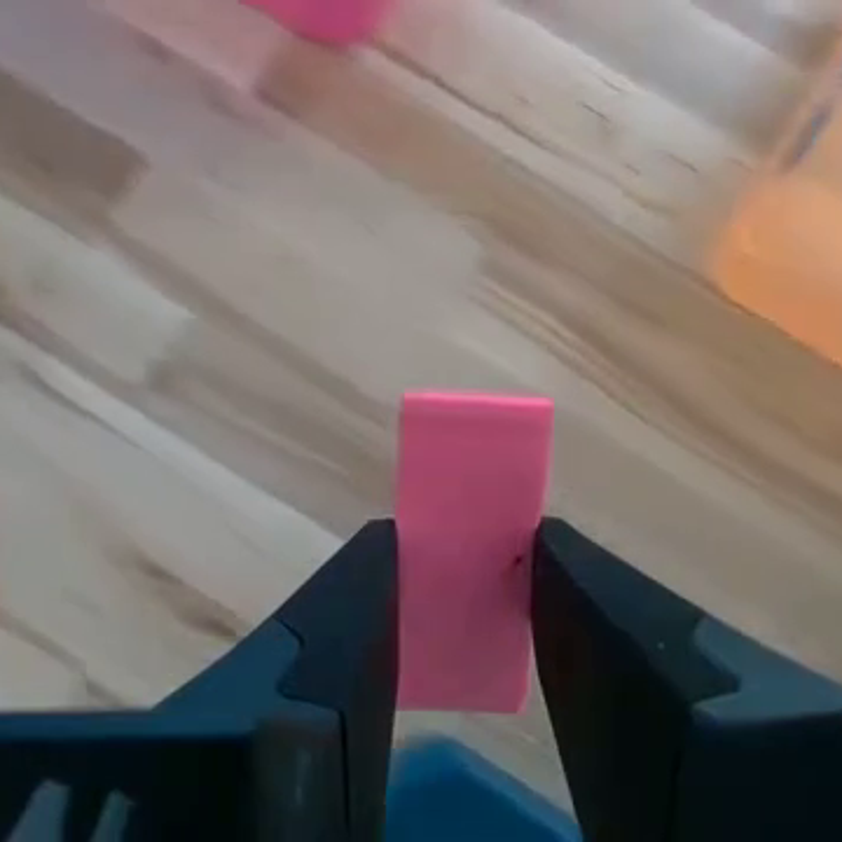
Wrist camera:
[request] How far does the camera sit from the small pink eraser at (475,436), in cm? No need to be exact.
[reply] 10 cm
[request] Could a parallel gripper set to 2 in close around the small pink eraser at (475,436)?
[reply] yes
